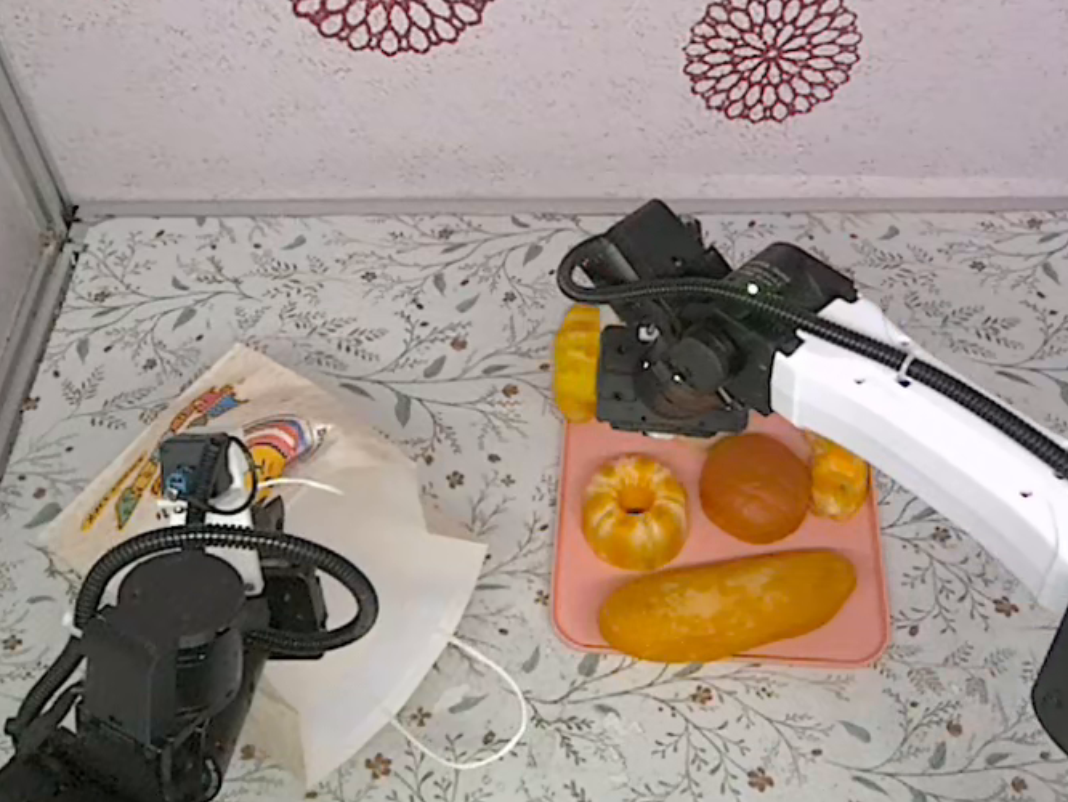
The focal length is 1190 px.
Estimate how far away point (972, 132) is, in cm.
122.6
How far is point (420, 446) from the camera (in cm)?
105.8
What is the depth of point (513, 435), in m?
1.066
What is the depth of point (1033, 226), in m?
1.233
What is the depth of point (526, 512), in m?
1.018
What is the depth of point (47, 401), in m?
1.091
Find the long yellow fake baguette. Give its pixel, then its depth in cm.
(698, 613), 89.6 cm
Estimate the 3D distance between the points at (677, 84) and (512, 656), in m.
0.573
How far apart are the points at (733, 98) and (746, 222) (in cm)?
12.7
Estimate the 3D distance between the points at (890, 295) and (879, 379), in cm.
62.4
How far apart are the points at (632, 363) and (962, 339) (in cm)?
48.1
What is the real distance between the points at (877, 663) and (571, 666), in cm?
23.8
